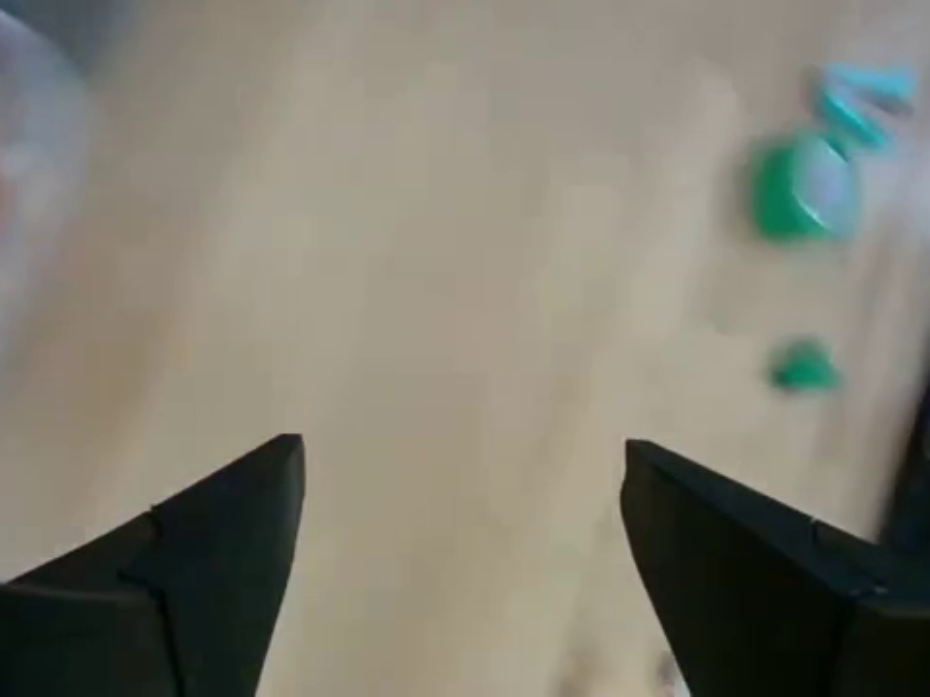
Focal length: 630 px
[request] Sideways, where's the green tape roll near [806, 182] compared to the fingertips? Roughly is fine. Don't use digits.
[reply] Right twenty-one centimetres
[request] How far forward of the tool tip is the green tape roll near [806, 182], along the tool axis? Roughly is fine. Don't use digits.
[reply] Twenty-six centimetres
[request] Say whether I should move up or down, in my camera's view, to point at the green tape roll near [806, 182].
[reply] Up
